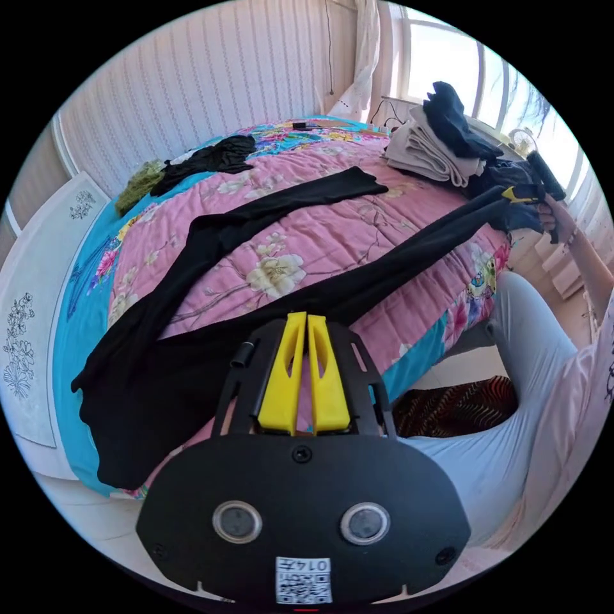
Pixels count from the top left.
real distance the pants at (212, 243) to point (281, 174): 38cm
